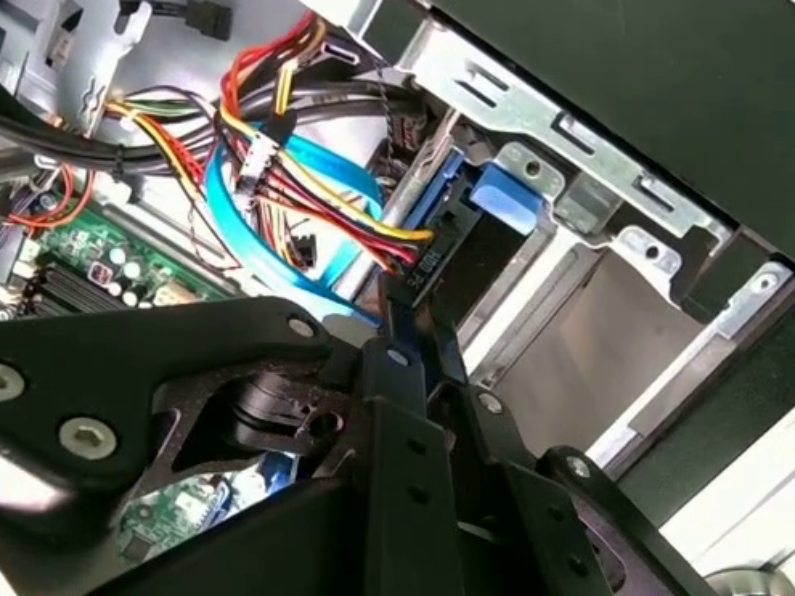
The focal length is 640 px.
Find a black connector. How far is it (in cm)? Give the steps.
Pixel: (206, 15)
Edges: (187, 12), (230, 26)
Span in the image = √((230 − 187)² + (26 − 12)²) = 45 px
True span ≈ 1.9 cm
Distance from the camera = focal length × true span / span in the image = 640 × 1.9 / 45 = 27.0 cm
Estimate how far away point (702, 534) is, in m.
0.370
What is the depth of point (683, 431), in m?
0.154
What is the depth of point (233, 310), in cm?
10.8
